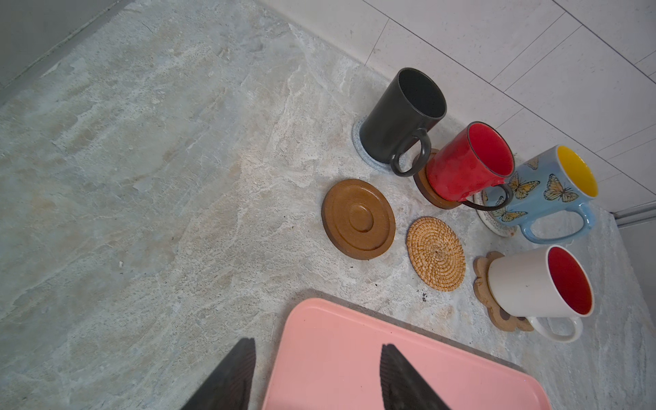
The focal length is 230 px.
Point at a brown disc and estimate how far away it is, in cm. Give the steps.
Position in the image: (356, 209)
Edge pixels: (339, 182), (376, 256)
Apparent size = √((376 - 339)² + (256 - 182)²) = 83 px
Actual size ≈ 10.8 cm
Depth = focal length · actual size / apparent size = 230 · 10.8 / 83 = 29.9 cm
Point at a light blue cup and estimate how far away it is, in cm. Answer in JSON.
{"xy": [552, 182], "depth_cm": 33.3}
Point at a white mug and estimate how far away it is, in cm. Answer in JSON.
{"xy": [538, 281], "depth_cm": 29.6}
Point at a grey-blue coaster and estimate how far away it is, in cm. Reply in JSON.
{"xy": [381, 167], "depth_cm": 37.6}
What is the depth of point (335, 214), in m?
0.31
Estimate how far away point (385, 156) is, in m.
0.36
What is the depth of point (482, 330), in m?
0.34
